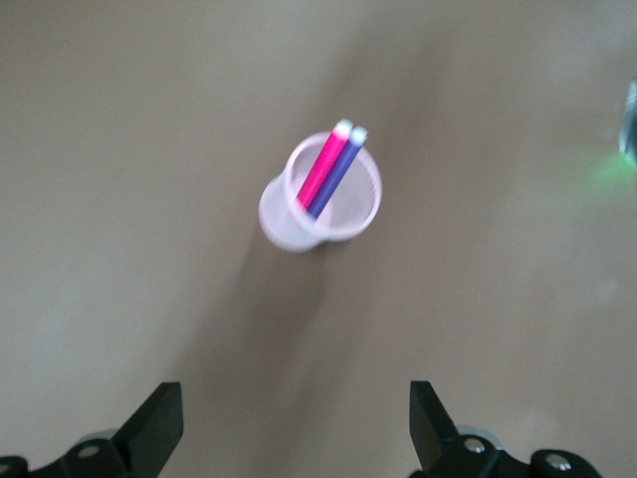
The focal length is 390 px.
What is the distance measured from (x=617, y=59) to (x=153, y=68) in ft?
2.859

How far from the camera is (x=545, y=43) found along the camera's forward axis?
2.216 ft

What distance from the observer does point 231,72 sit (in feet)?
1.378

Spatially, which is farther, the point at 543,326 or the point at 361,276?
the point at 543,326

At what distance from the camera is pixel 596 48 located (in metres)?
0.741

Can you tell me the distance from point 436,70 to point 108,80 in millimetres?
423

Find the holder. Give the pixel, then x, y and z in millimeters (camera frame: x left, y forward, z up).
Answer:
(284, 224), at (35, 360, 17)

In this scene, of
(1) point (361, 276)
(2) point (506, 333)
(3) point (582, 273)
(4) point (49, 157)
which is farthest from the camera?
(3) point (582, 273)

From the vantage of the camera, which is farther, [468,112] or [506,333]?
[468,112]

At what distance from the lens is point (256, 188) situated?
1.336 ft

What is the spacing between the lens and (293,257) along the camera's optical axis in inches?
16.12

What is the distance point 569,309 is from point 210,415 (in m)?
0.526

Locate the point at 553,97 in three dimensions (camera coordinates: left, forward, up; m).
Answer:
(-0.399, 0.656, 0.251)

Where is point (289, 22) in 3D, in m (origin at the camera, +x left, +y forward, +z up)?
(0.039, 0.463, 0.267)

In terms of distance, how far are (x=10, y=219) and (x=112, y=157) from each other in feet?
0.314

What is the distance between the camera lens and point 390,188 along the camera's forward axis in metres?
0.478

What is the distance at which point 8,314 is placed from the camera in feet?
0.999

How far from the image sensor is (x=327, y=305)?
1.365 feet
